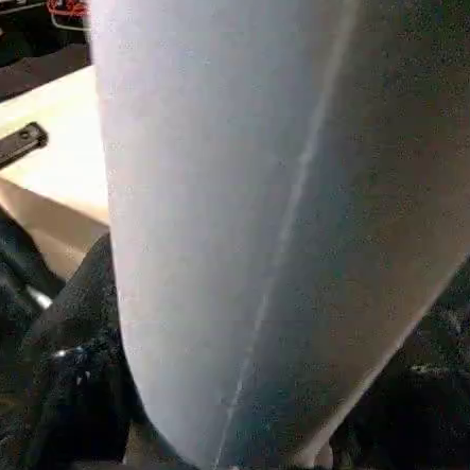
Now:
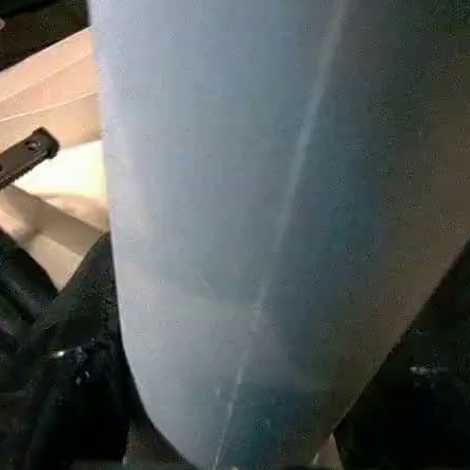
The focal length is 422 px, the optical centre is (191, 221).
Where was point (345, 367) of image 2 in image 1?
on the gripper
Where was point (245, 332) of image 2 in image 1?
moved
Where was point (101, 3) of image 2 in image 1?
on the gripper
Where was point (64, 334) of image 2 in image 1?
on the gripper
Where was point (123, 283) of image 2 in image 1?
on the gripper
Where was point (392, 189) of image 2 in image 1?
on the gripper
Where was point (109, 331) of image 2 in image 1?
on the gripper
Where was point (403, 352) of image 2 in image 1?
on the gripper
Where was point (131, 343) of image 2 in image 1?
on the gripper
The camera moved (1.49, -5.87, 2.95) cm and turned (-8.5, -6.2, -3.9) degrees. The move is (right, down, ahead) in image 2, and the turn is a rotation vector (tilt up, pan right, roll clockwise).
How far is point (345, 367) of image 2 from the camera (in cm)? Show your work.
In image 1: it moves with the camera, so can't triangulate
Depth: about 6.1 cm
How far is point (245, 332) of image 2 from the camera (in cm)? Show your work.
In image 1: it moved, so can't triangulate
Depth: about 5.5 cm
